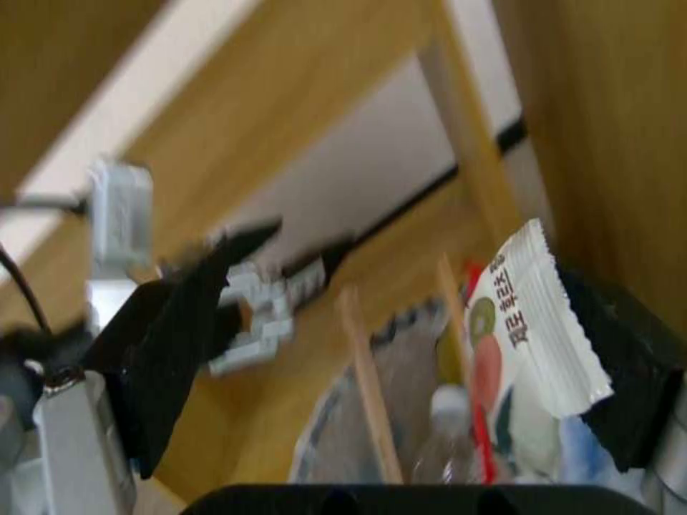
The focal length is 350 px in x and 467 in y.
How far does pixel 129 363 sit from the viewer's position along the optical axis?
0.226ft

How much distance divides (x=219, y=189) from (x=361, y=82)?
15.0 cm

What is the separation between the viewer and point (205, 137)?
0.31 meters

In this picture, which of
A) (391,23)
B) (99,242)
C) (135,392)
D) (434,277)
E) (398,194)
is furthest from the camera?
(398,194)

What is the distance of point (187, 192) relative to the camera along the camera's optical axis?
0.33m

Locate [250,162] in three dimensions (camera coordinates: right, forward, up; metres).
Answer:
(-0.087, 0.316, 0.063)

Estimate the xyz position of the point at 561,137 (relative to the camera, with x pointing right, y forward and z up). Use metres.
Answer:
(0.241, 0.383, 0.097)

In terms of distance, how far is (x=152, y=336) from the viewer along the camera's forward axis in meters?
0.08

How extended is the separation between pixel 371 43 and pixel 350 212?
612 mm

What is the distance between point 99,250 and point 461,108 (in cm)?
26.2

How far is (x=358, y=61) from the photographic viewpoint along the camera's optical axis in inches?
11.16

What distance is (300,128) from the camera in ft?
1.00

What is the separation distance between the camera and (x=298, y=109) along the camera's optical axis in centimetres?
30.0

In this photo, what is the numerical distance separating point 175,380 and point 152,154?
27.8cm

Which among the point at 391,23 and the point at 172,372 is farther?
the point at 391,23

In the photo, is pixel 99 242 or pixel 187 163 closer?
pixel 99 242

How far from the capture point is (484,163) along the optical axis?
1.011ft

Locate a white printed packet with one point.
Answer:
(529, 314)
